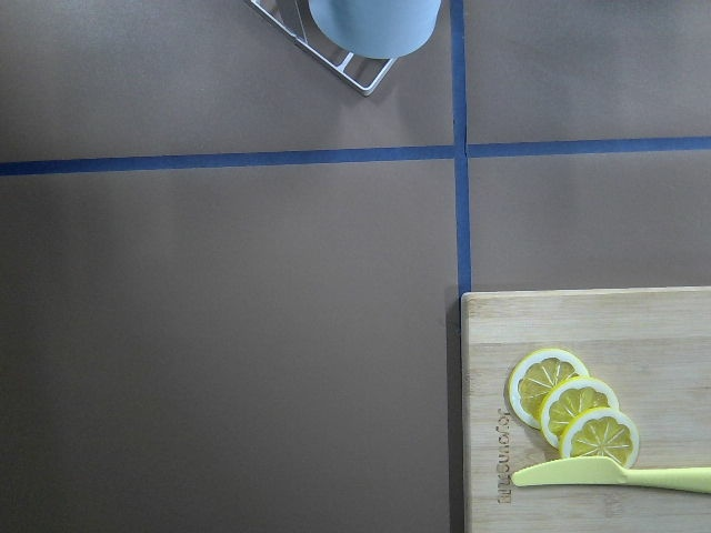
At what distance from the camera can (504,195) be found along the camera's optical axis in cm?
38.6

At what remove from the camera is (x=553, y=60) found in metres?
0.383

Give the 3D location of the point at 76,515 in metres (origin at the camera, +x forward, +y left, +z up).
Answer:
(0.393, 0.214, -0.189)

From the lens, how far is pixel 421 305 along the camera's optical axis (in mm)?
389

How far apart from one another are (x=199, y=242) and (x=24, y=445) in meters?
0.205

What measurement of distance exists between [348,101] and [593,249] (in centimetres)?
21.4

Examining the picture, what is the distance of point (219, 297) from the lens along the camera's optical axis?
38.9cm

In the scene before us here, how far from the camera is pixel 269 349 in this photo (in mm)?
390

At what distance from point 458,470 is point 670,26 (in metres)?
0.369

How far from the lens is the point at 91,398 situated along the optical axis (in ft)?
1.283

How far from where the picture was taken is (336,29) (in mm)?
283

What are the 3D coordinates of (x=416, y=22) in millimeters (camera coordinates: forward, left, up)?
(275, -32, 132)

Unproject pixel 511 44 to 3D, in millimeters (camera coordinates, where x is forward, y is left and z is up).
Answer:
(383, -115, 167)

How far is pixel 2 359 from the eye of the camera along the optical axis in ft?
1.282

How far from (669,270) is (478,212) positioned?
15.0 centimetres

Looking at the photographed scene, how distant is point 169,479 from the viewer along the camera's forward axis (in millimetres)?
392

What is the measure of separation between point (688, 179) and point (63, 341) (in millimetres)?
485

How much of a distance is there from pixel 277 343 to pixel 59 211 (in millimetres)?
191
